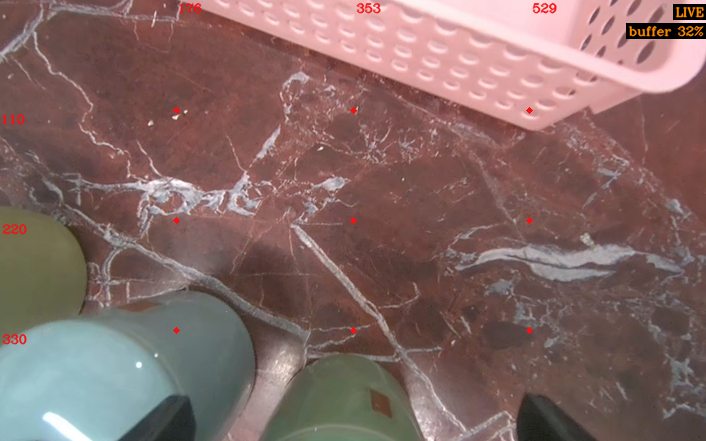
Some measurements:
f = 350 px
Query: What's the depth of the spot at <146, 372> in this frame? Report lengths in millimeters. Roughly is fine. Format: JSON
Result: {"answer_mm": 115}
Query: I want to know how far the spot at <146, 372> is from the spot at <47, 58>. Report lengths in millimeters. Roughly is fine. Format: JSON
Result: {"answer_mm": 207}
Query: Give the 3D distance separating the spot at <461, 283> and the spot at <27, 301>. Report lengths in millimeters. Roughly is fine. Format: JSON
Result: {"answer_mm": 221}
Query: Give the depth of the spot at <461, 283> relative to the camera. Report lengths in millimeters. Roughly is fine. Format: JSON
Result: {"answer_mm": 201}
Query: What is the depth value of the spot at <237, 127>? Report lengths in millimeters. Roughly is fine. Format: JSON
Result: {"answer_mm": 207}
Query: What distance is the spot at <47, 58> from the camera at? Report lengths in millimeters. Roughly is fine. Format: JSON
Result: {"answer_mm": 211}
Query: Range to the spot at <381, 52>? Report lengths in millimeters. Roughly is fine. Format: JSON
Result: {"answer_mm": 176}
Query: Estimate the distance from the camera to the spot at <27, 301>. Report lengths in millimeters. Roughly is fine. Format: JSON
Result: {"answer_mm": 166}
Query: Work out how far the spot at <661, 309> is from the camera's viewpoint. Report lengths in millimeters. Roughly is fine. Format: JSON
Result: {"answer_mm": 198}
